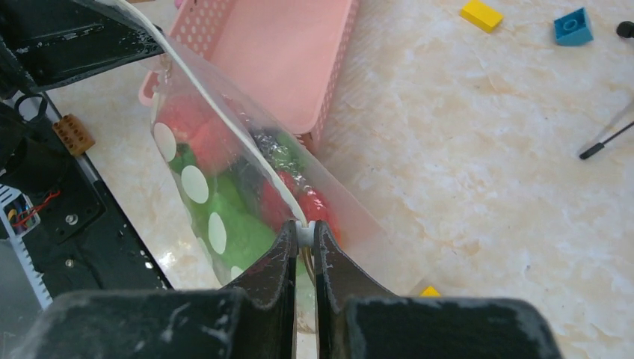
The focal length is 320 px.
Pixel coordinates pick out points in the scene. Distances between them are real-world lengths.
Q1. what is distance between point x=48, y=75 and point x=274, y=72
A1. roughly 288 mm

Q2. Which has the larger distance to the camera, point x=608, y=253 or point x=48, y=75?
A2. point x=608, y=253

Q3. Point x=19, y=259 from point x=596, y=137, distance?
A3. roughly 711 mm

Q4. distance point x=608, y=253 and point x=372, y=149
A4. roughly 267 mm

Q5. Give me the depth of point x=274, y=72.
A5. roughly 448 mm

Q6. Compute the depth of point x=19, y=259 in camera coordinates.
A6. roughly 399 mm

Q7. Tell me the distance from the viewpoint to point x=226, y=150.
A7. roughly 189 mm

Q8. what depth is point x=596, y=137 at
A8. roughly 367 mm

